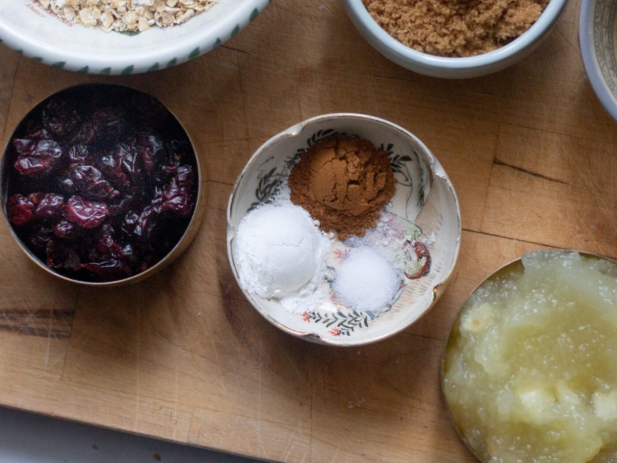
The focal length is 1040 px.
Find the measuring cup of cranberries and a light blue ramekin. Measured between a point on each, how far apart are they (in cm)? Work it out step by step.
Measuring cup of cranberries: pixel (101, 185), depth ~ 39.1 cm
Light blue ramekin: pixel (449, 61), depth ~ 38.8 cm
Difference across the image ~ 13.9 cm
Depth difference = 39.1 - 38.8 = 0.3 cm
Total distance = sqrt(difference across the image**2 + depth difference**2) = sqrt(13.9**2 + 0.3**2) = 13.9 cm
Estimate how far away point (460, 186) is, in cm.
42.2
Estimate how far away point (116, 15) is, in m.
0.39
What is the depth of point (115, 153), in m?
0.40
